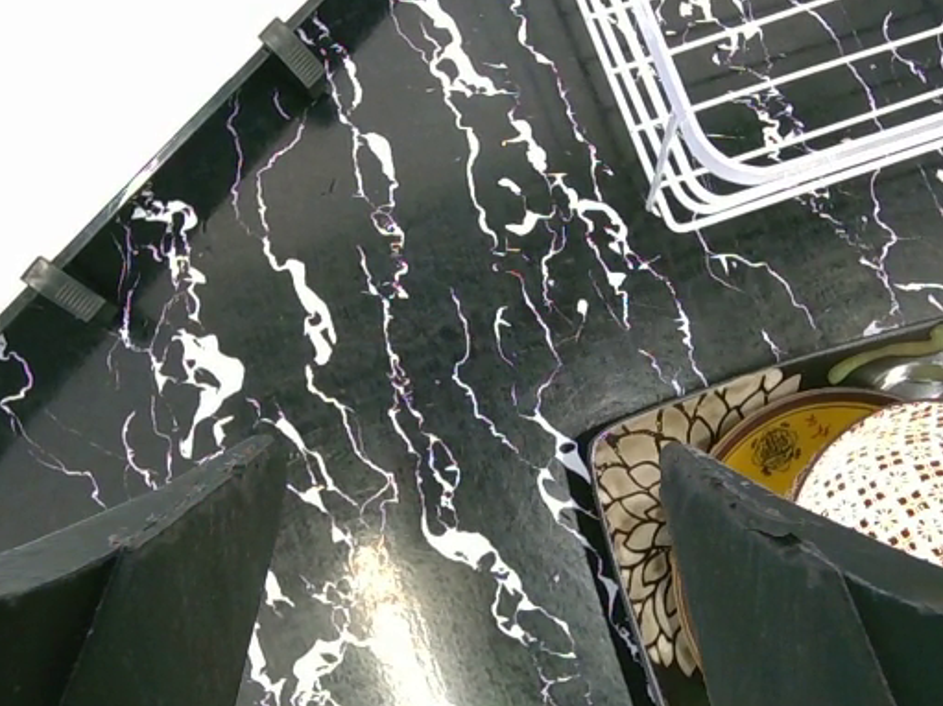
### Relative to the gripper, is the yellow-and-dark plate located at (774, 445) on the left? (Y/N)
N.

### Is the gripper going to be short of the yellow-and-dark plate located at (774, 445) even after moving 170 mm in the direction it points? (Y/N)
N.

